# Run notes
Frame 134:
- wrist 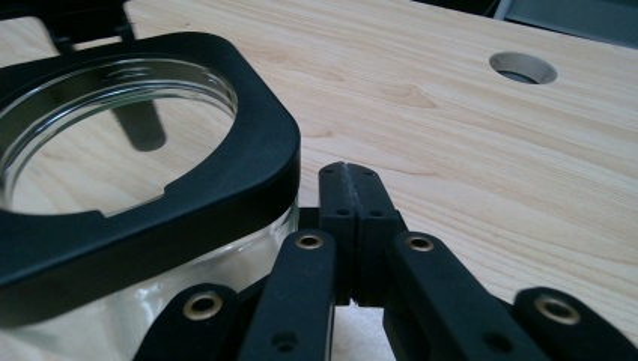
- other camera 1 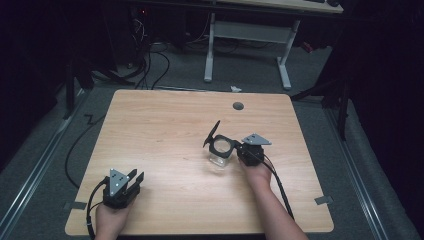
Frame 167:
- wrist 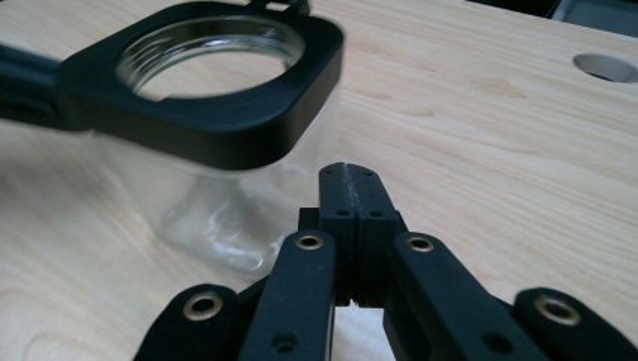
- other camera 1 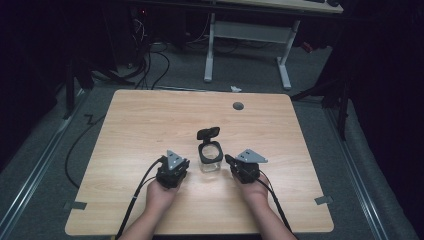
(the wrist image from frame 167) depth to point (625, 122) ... 22.2 cm
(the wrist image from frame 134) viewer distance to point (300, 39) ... 28.4 cm
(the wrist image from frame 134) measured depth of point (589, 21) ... 119.2 cm
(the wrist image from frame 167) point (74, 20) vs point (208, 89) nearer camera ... Point (208, 89)
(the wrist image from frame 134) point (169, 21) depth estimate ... 30.5 cm
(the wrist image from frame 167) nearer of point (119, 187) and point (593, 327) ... Point (593, 327)
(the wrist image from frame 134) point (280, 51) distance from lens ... 27.0 cm
